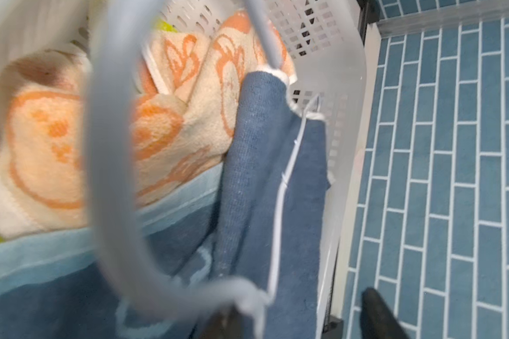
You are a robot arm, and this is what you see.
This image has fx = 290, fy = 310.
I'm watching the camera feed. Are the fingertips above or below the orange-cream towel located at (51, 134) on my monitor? below
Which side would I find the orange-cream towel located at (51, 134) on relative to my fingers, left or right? left
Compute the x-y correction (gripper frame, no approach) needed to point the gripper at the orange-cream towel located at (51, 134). left 0.097 m, up 0.036 m
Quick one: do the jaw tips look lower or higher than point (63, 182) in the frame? lower
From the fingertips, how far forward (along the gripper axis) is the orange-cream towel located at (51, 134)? 0.040 m
